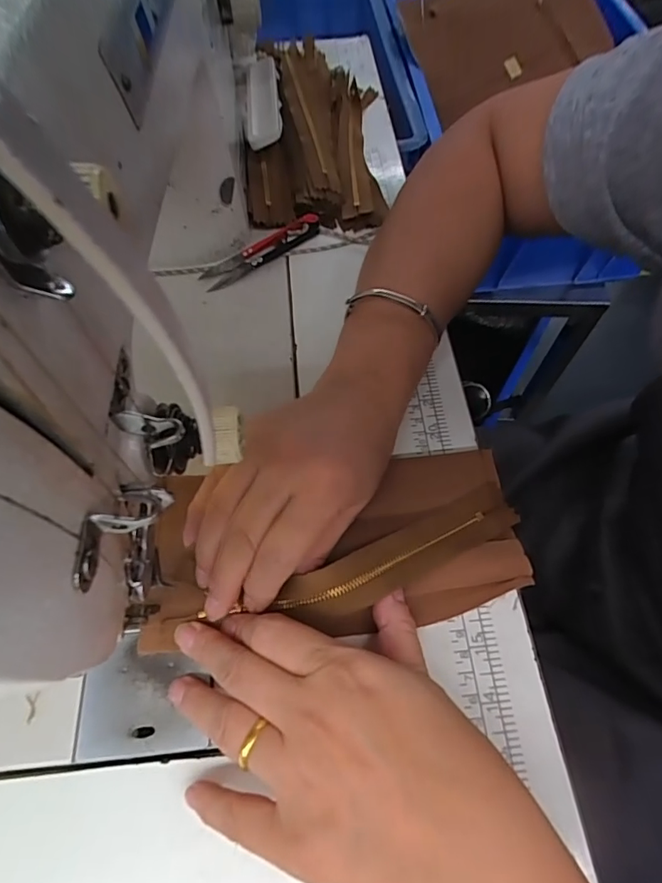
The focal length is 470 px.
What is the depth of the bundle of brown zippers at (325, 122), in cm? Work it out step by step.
Edge pixels: (313, 39), (313, 214)
Real size ≈ 16.6 cm
Size in pixels = 214 - 39 = 175 px
Distance from the camera = focal length · real size / size in pixels = 470 · 16.6 / 175 = 44.6 cm
